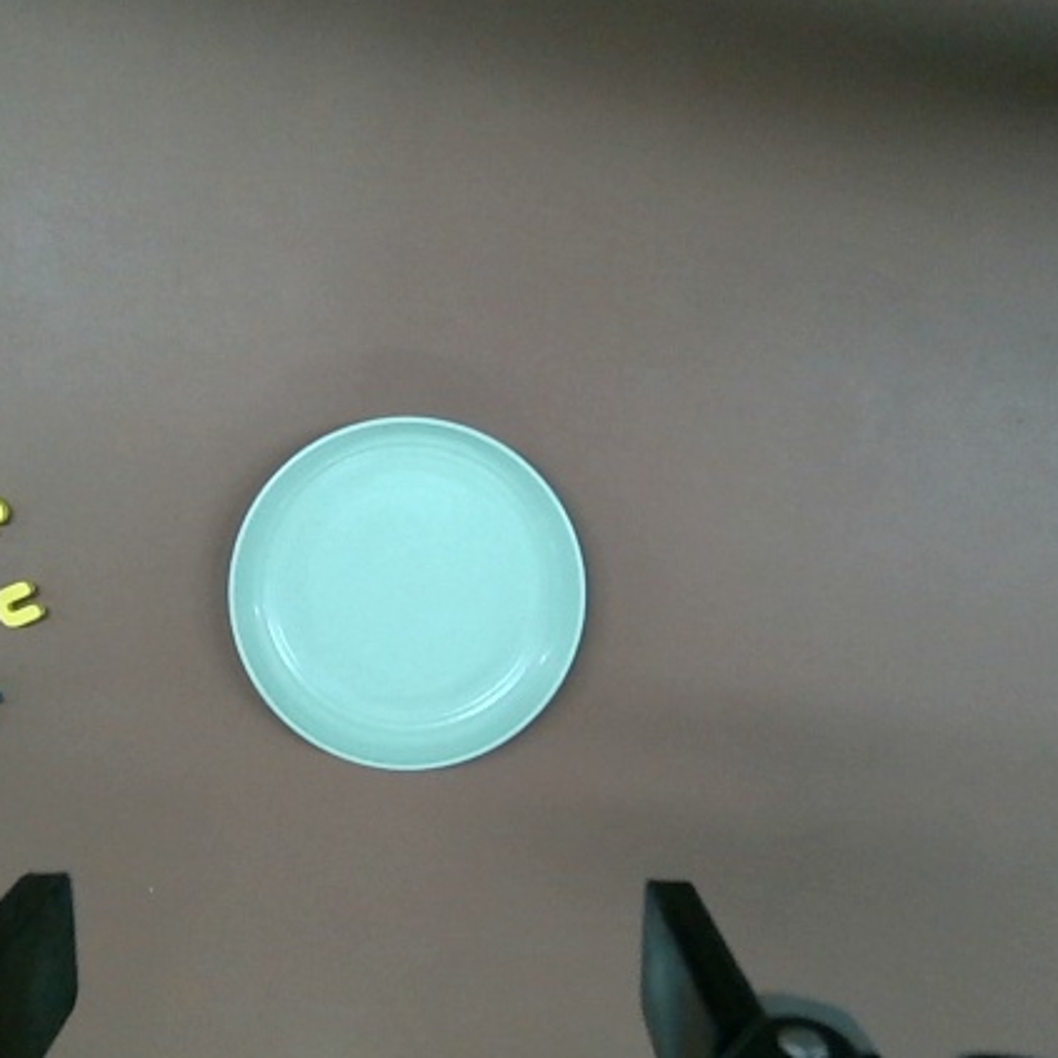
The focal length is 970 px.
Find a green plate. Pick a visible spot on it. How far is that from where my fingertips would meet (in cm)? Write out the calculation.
Where the fingertips would meet: pixel (367, 901), depth ≈ 16.4 cm
Green plate: pixel (406, 564), depth ≈ 55.7 cm
Forward = object depth − fingertip depth = 55.7 − 16.4 = 39.3 cm
Right of the fingertips ≈ -0.4 cm
Down from the fingertips ≈ -5.1 cm
Straight-line distance = √(forward² + right² + down²) = √(39.3² + (-0.4)² + (-5.1)²) = 39.6 cm
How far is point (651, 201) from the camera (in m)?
0.540
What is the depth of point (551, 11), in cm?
52.9
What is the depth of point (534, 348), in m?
0.549
